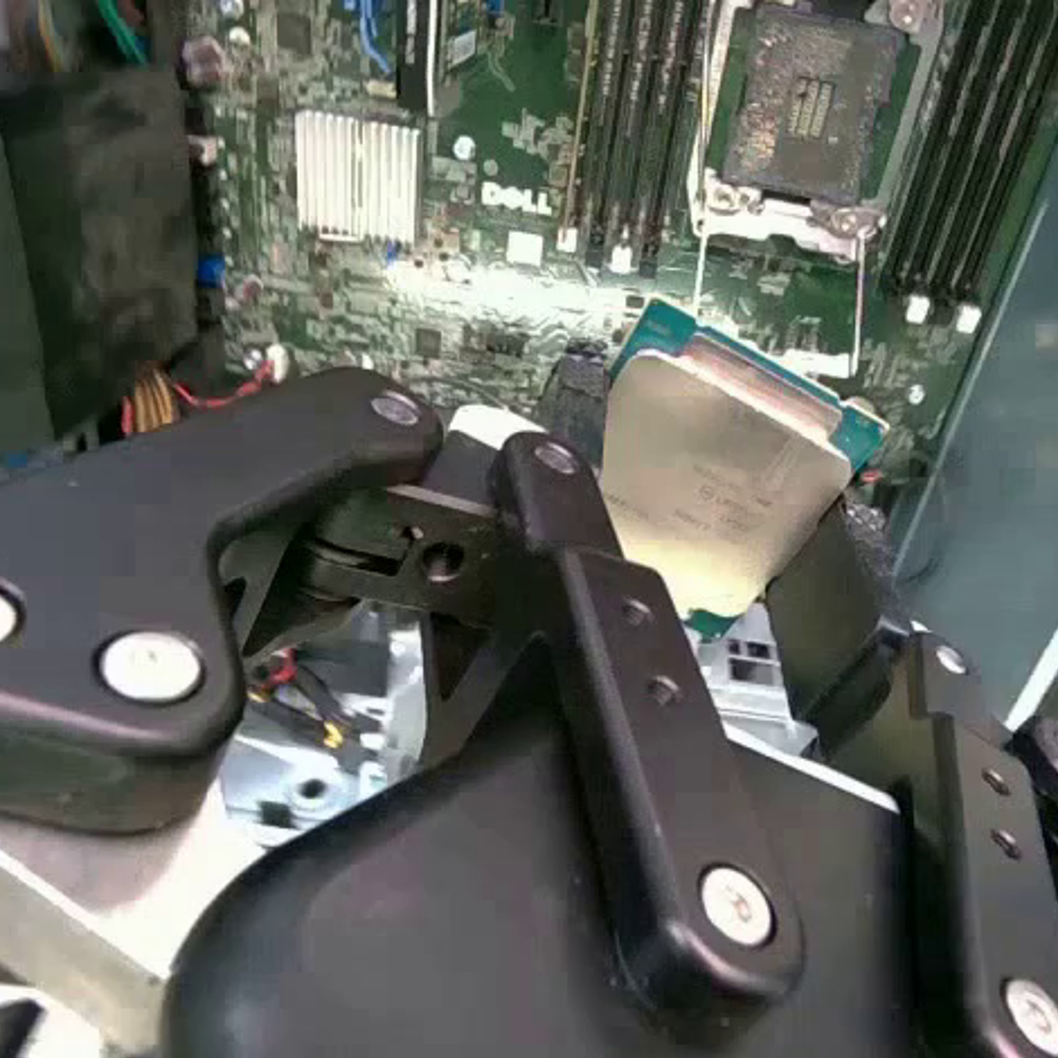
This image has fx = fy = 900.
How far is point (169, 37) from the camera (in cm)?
31.0
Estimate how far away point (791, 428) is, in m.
0.140
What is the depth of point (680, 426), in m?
0.140
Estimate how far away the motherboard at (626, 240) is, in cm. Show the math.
Real size ≈ 32.2 cm
Endpoints: (201, 240), (1018, 240)
Size in the image = 1018 − 201 = 817 px
Distance = focal length × real size / size in the image = 900 × 32.2 / 817 = 35.5 cm
